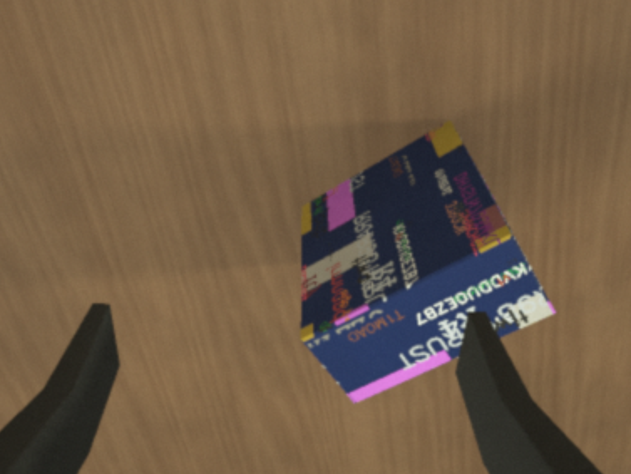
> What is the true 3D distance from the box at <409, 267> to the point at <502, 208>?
They're about 10.2 centimetres apart.
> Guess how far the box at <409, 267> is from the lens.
I'd say 20.2 centimetres.
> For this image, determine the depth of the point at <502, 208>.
Approximately 28.7 centimetres.
